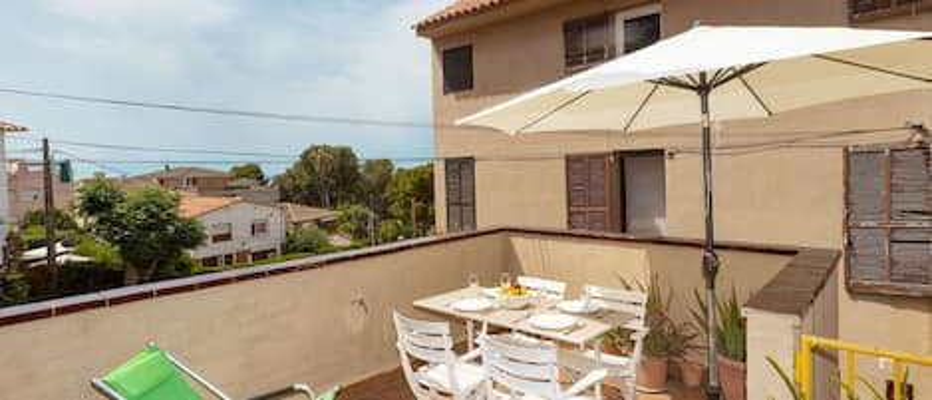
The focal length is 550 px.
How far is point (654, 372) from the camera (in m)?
4.566
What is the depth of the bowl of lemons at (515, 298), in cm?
437.1
